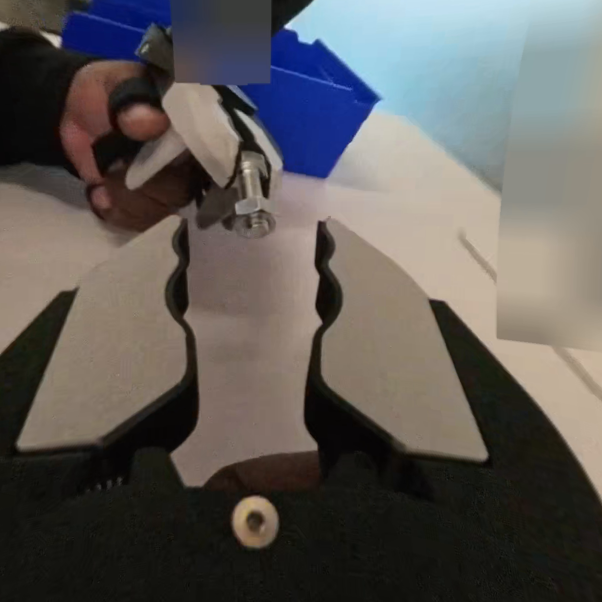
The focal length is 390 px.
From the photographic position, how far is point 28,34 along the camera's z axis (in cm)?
22.7

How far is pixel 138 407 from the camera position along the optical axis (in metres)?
0.066

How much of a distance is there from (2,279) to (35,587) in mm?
209

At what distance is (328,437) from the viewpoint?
0.080 metres

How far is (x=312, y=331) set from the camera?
10.55 inches

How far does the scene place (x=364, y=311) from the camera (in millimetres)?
88

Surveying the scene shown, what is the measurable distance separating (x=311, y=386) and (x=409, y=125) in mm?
735

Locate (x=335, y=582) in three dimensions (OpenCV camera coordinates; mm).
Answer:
(3, 30, 49)

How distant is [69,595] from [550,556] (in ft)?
0.187

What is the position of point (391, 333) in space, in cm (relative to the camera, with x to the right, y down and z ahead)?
(1.8, 0.5, 8.4)

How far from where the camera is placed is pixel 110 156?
198 millimetres

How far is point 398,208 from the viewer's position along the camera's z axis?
1.471 feet

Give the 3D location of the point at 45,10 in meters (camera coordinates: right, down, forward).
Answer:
(-0.710, -0.812, 0.917)

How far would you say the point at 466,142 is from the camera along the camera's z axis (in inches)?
26.17

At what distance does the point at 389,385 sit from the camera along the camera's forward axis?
7.5 centimetres
